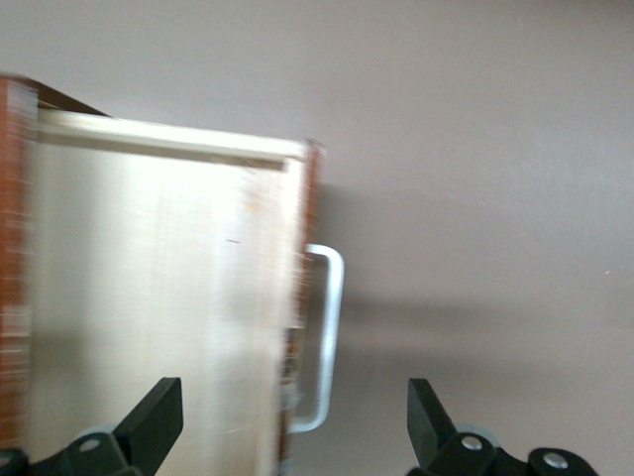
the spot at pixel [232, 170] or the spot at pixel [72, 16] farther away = The spot at pixel [72, 16].
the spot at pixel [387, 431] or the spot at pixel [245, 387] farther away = The spot at pixel [387, 431].
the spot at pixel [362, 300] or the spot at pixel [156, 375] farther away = The spot at pixel [362, 300].
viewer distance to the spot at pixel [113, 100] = 425 millimeters.
